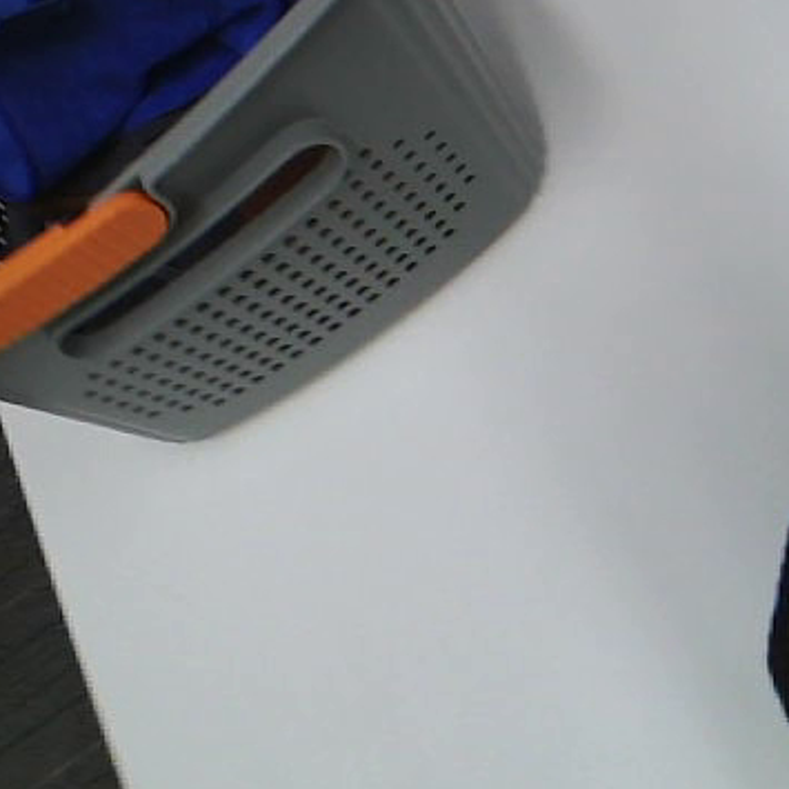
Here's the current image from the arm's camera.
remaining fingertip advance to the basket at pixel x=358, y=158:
26.3 cm
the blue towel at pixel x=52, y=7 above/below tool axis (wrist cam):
2.5 cm up
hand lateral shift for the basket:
0.9 cm right
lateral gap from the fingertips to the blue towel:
11.6 cm left
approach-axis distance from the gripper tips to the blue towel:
37.4 cm
